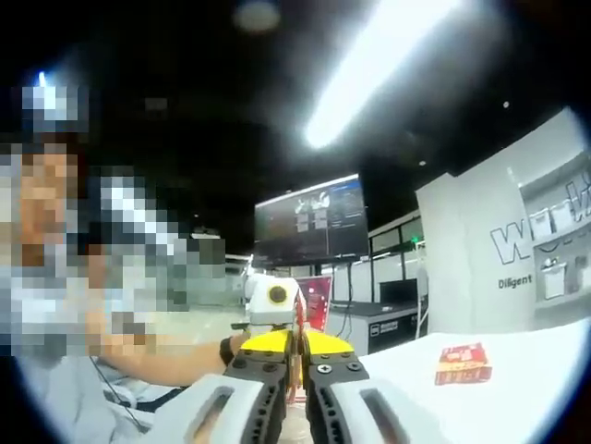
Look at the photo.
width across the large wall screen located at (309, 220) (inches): 13.5
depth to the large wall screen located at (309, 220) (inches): 33.3
